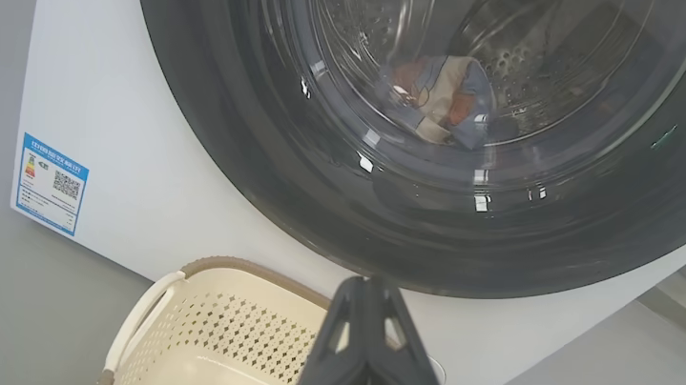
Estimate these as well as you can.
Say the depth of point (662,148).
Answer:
around 33.7 cm
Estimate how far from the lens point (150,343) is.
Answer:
around 45.0 cm
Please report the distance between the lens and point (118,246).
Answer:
around 53.4 cm
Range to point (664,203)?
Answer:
around 34.4 cm
